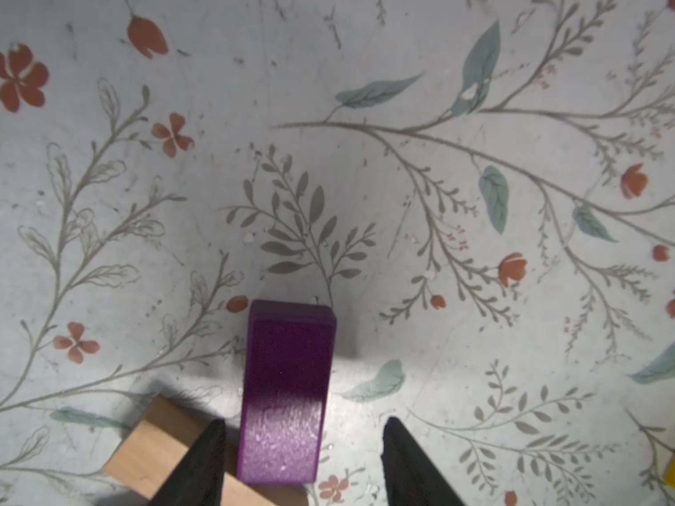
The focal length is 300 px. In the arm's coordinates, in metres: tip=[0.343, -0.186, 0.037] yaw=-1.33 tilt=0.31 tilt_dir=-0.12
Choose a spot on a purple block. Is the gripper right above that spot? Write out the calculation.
Purple block: at (284, 391)
Spot straight below the gripper: (300, 423)
Error right in the picture: about -0.005 m
Error up in the picture: about 0.012 m
Picture right, in the arm's axes = (cos(yaw), sin(yaw)) = (cos(-1.33), sin(-1.33)) = (0.238, -0.971)
Picture up, in the arm's axes = (-sin(yaw), cos(yaw)) = (0.971, 0.238)
Move = error right * picture right + error up * picture up = -0.005 * (0.238, -0.971) + 0.012 * (0.971, 0.238) = (0.010, 0.008) m
Goal = tip + move = (0.343, -0.186) + (0.010, 0.008) = (0.353, -0.178) m
Distance to move = sqrt(0.010^2 + 0.008^2) = 0.013 m
Lined up (within 0.02 m)? 0.013 < 0.02, so yes
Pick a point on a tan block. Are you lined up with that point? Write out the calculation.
Tan block: at (161, 442)
Spot straight below the gripper: (300, 423)
Error right in the picture: about -0.047 m
Error up in the picture: about -0.005 m
Picture right, in the arm's axes = (cos(yaw), sin(yaw)) = (cos(-1.33), sin(-1.33)) = (0.238, -0.971)
Picture up, in the arm's axes = (-sin(yaw), cos(yaw)) = (0.971, 0.238)
Move = error right * picture right + error up * picture up = -0.047 * (0.238, -0.971) + (-0.005) * (0.971, 0.238) = (-0.016, 0.044) m
Goal = tip + move = (0.343, -0.186) + (-0.016, 0.044) = (0.327, -0.142) m
Distance to move = sqrt((-0.016)^2 + 0.044^2) = 0.047 m
Lined up (within 0.02 m)? 0.047 >= 0.02, so no
